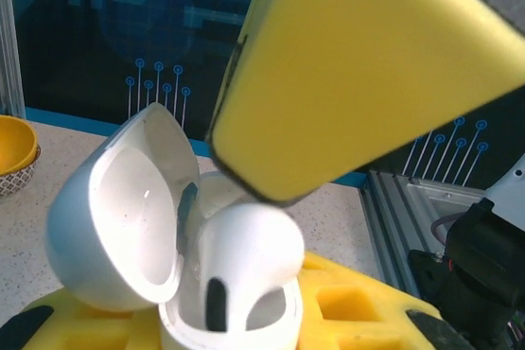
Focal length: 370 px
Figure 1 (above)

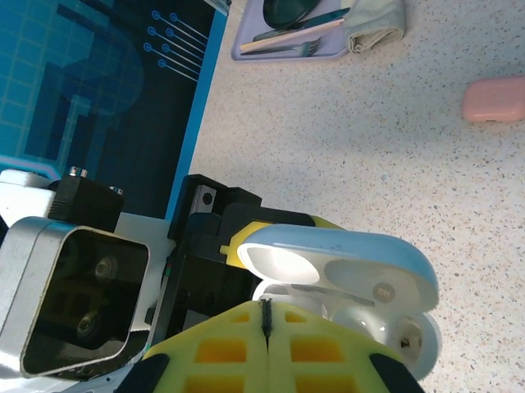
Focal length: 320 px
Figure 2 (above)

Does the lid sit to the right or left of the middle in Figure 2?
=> Right.
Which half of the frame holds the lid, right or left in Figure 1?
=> Left.
